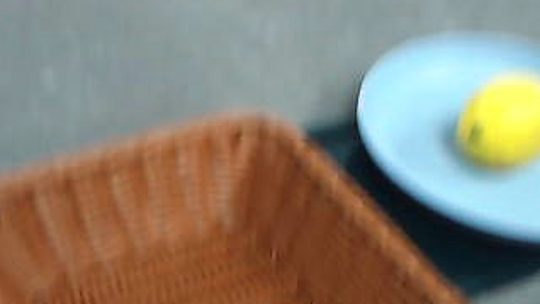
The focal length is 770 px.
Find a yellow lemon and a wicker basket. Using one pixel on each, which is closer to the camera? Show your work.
Yellow lemon: pixel (511, 119), depth ≈ 48.0 cm
Wicker basket: pixel (104, 265), depth ≈ 41.7 cm
Depths: 41.7 < 48.0
Closer to the camera: wicker basket
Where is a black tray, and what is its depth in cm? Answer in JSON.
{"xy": [478, 260], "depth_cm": 44.9}
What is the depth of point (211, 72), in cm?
59.4
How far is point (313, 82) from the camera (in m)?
0.59
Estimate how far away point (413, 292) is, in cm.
35.3
